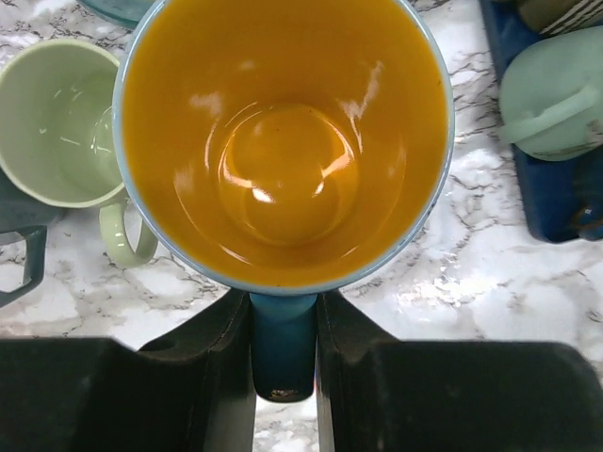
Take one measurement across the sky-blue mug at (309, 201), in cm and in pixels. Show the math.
True size ~ 7.5 cm
Edges: (133, 201), (435, 201)
Size in the image = 435 - 133 = 302 px
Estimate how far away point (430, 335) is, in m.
0.29
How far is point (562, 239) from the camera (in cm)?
27.3
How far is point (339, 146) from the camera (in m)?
0.15
